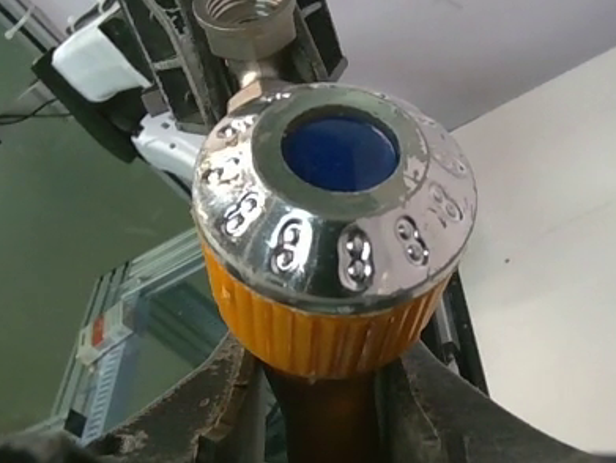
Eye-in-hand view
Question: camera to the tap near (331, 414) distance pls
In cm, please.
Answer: 10.2 cm

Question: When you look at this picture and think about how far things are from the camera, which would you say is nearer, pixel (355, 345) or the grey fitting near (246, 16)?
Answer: Pixel (355, 345)

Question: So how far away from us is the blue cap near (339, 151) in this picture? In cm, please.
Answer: 8.3 cm

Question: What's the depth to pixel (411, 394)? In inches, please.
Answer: 3.6 in

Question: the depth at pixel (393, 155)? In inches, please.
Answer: 3.3 in

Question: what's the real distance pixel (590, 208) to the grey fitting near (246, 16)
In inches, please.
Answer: 19.0 in

